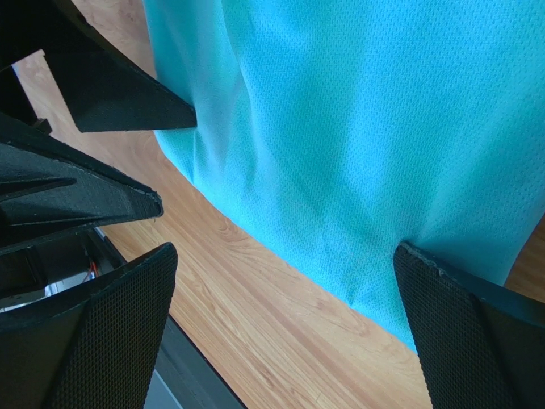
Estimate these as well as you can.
With the gripper as reference, the cloth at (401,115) sits to the right.
Along the gripper's pointing direction, the cloth lies ahead of the fingertips by 2.4 centimetres.
